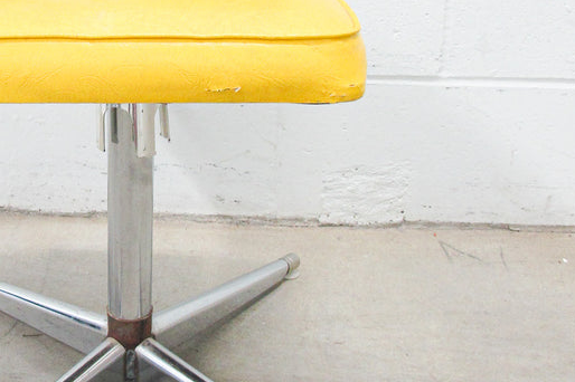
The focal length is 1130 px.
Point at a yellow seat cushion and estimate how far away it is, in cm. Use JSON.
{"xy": [126, 29], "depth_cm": 88.4}
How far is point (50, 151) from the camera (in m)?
1.53
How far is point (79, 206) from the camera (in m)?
1.56
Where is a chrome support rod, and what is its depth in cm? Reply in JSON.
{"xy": [130, 213], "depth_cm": 113.1}
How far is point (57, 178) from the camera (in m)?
1.55
